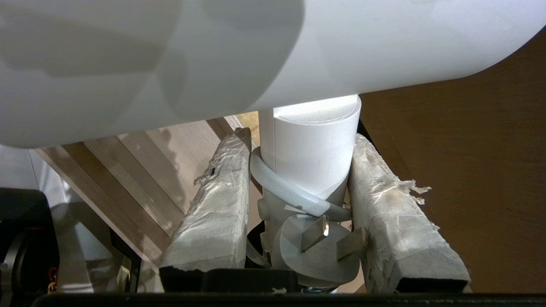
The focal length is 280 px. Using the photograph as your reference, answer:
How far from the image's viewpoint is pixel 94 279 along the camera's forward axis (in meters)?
0.51

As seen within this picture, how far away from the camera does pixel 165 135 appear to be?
502 mm

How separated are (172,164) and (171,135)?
54mm

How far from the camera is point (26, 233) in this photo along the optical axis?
504 millimetres

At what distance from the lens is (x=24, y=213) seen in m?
0.47

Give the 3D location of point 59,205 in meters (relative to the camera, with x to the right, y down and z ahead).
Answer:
(-0.381, 0.087, 0.483)

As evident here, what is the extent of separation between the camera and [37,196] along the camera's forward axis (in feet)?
1.54

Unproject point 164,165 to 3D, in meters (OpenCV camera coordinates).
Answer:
(-0.201, 0.017, 0.502)

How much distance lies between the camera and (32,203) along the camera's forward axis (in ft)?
1.53

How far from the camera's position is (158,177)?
1.620 ft

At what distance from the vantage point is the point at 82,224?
19.61 inches

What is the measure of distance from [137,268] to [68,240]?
145mm

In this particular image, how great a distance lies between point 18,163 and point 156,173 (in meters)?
0.22

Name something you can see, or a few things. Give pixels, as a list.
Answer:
- hair dryer [315,141]

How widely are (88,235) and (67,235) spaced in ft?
0.10
